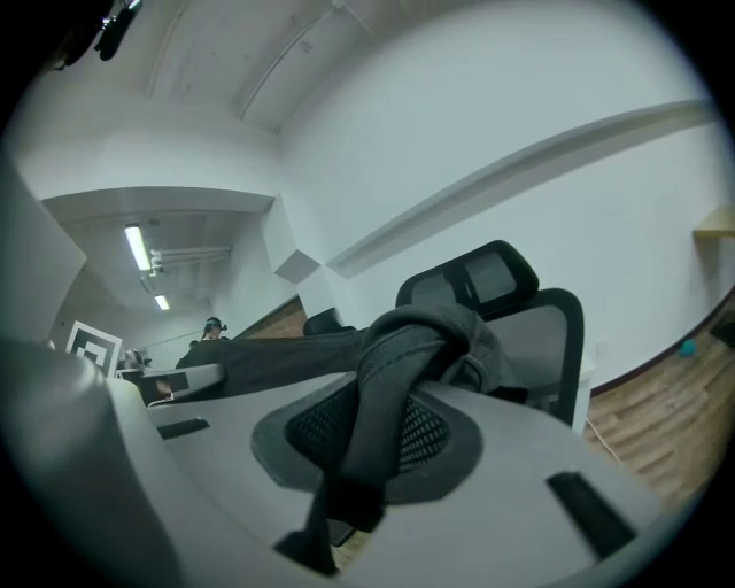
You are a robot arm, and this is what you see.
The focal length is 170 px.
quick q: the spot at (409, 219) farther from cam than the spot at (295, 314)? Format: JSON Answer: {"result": false}
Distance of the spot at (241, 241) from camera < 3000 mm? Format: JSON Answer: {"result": true}
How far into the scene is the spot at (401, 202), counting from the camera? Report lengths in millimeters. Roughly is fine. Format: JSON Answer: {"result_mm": 812}
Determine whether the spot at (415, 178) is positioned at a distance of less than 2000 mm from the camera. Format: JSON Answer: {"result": true}
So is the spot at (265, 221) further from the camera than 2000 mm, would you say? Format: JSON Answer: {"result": false}
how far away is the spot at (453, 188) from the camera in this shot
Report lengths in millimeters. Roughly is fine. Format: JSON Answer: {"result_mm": 715}
